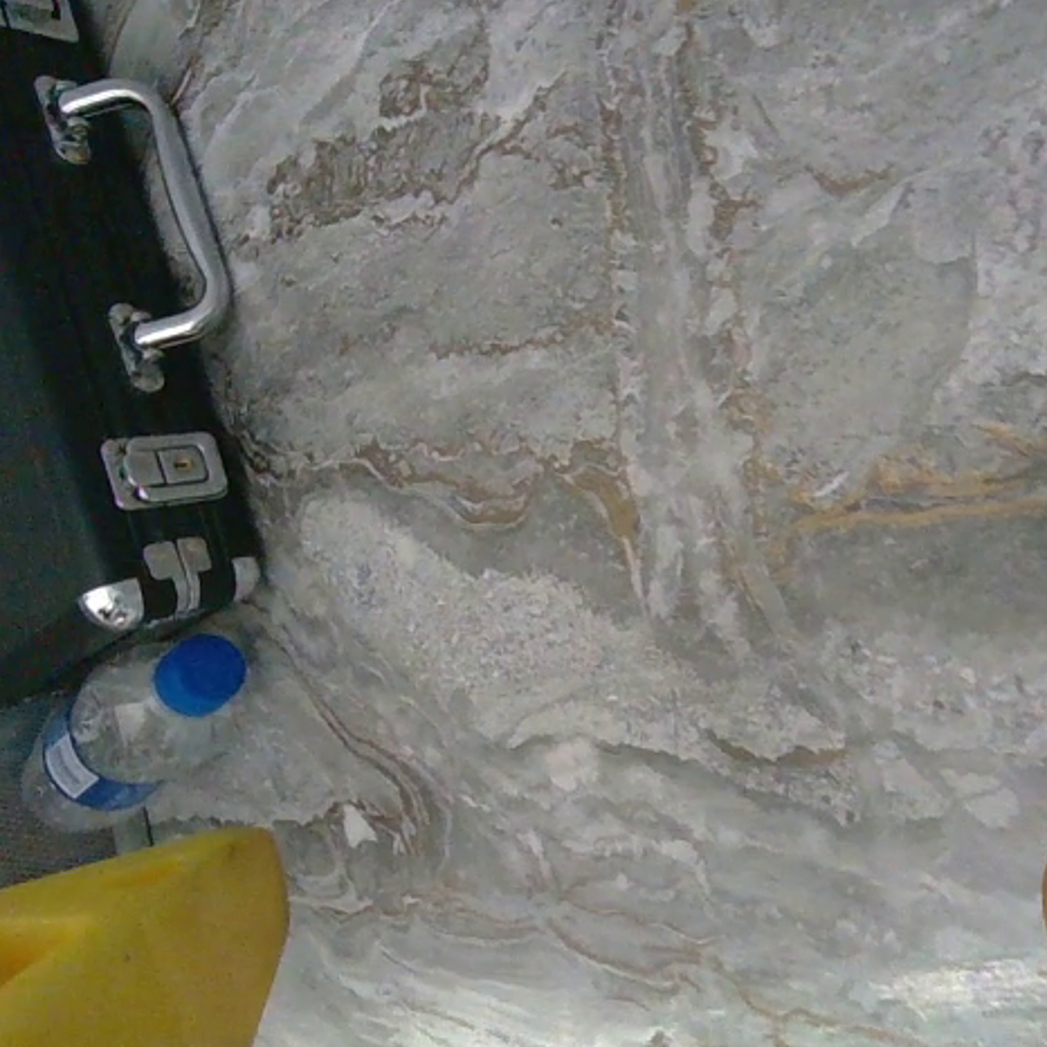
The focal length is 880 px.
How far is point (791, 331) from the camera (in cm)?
19.9
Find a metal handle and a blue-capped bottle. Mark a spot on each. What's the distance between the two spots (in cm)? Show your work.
Metal handle: pixel (66, 99), depth ≈ 33.1 cm
Blue-capped bottle: pixel (147, 722), depth ≈ 35.3 cm
Difference across the image ≈ 24.3 cm
Depth difference = 35.3 − 33.1 = 2.2 cm
Total distance = √(difference across the image² + depth difference²) = √(24.3² + 2.2²) = 24.4 cm
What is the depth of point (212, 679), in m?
0.340
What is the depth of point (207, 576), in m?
0.330
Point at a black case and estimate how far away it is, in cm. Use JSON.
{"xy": [93, 533], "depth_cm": 30.8}
